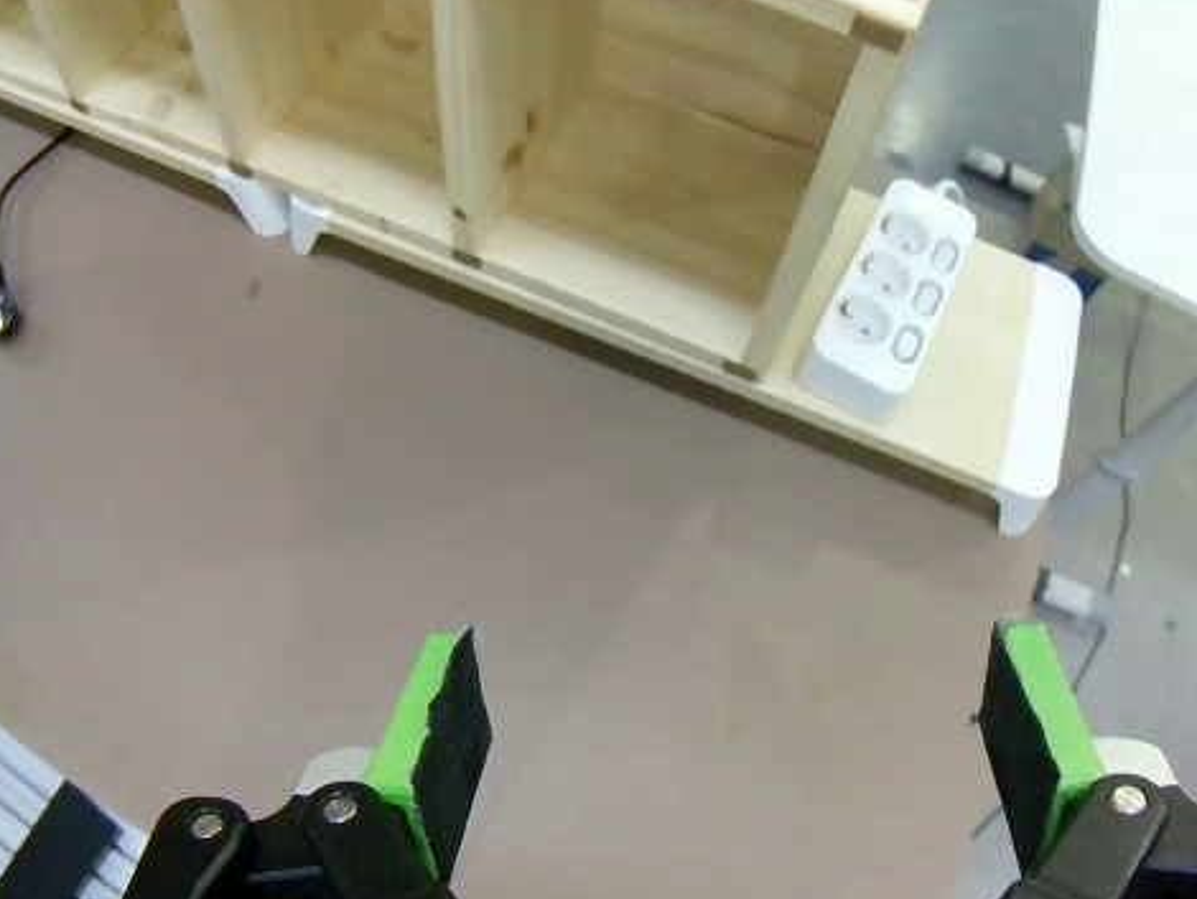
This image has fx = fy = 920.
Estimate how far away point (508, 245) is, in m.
0.576
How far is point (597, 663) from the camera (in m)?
0.530
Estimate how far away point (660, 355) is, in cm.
58.4
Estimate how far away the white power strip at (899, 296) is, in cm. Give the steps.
Real size ~ 6.9 cm
Edge pixels: (846, 271), (940, 315)
Size in the image = sqrt((940 - 846)**2 + (315 - 271)**2) = 104 px
Distance = focal length * real size / size in the image = 920 * 6.9 / 104 = 61.0 cm
